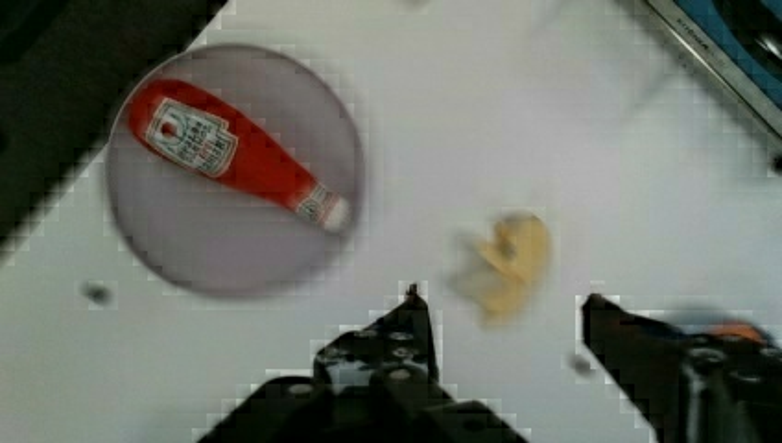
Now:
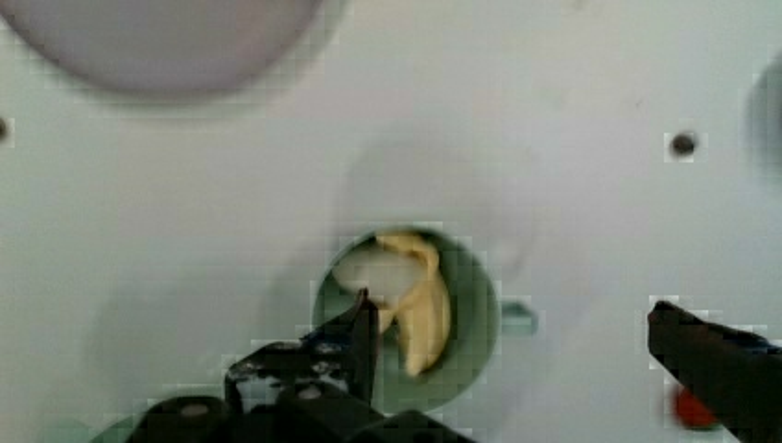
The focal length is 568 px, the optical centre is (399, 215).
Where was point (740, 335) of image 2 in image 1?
on the gripper
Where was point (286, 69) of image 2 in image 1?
out of view
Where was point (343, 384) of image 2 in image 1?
on the gripper
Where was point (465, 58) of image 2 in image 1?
out of view
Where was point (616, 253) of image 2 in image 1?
[547, 39]
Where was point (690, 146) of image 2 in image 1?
out of view
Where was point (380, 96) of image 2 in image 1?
out of view
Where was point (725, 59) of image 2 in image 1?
out of view
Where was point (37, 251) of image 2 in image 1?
out of view
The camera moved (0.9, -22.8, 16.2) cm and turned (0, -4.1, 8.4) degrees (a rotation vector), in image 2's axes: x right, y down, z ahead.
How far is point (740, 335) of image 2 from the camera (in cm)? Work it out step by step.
Same point in image 1: it moves with the camera, so can't triangulate
Depth by eye ~ 13.6 cm
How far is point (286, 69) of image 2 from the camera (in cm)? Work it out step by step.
Same point in image 1: out of view, so can't triangulate
Depth by eye ~ 41.8 cm
